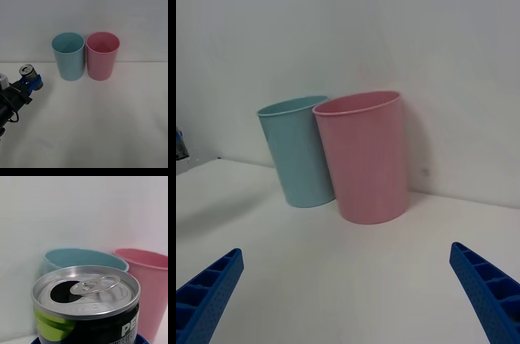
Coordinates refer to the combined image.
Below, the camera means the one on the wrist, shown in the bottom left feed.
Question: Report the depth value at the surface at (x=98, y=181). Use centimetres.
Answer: Roughly 40.9 cm.

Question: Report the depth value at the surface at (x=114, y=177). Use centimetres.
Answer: Roughly 42.3 cm.

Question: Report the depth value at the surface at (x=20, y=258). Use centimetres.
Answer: Roughly 38.1 cm.

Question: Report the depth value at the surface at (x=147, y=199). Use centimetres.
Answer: Roughly 48.4 cm.

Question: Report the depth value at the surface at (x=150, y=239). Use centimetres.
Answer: Roughly 53.6 cm.

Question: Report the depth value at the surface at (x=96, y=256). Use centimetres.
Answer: Roughly 42.6 cm.

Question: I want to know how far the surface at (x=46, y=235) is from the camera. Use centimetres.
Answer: Roughly 39.1 cm.

